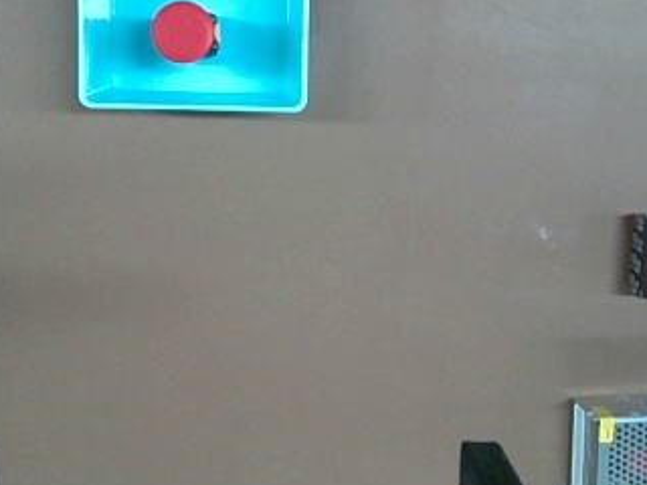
the red button, width
[millimetres] Return JSON.
Answer: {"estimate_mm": 39}
